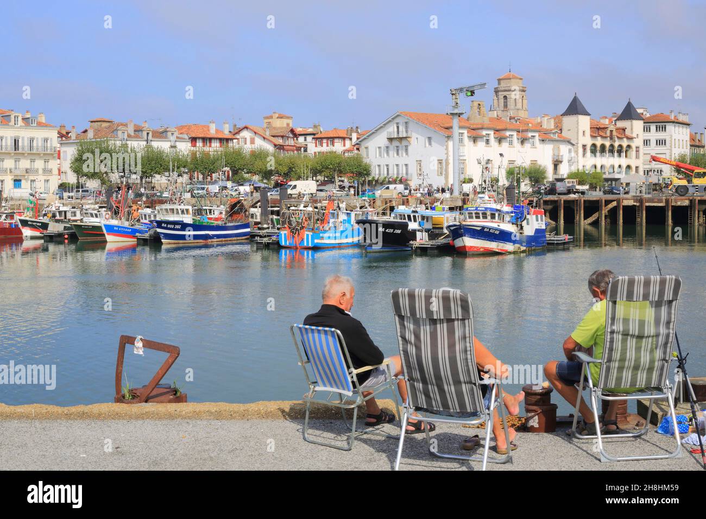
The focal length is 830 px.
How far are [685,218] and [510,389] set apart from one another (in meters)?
65.2

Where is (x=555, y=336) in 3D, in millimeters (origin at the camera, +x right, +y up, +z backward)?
(5297, -2007, -21766)

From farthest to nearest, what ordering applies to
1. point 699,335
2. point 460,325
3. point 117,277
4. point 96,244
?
point 96,244 → point 117,277 → point 699,335 → point 460,325

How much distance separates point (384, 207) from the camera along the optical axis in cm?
6688

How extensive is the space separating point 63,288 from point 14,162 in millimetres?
52513

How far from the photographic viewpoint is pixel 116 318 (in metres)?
25.4

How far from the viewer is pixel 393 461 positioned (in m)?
6.21

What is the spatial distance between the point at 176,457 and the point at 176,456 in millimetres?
28

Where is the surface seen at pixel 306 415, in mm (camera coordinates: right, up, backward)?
(-378, -1267, -6785)

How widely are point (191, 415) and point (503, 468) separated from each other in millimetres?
2823

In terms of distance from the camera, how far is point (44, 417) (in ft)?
24.1

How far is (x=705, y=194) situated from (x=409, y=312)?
7387 cm

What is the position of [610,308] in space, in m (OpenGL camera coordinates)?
(1.91, -0.36, -6.19)

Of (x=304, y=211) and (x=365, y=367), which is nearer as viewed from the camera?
(x=365, y=367)

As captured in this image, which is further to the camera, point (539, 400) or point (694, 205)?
point (694, 205)

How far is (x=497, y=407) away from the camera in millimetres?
6434

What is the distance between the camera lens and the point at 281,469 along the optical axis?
19.5 feet

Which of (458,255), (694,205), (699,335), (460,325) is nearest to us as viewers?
(460,325)

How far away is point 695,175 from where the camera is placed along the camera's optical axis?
257 ft

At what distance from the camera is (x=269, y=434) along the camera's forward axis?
6.88m

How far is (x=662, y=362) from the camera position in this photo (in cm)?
640

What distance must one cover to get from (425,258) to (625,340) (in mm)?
40599

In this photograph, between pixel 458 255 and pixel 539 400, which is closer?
pixel 539 400
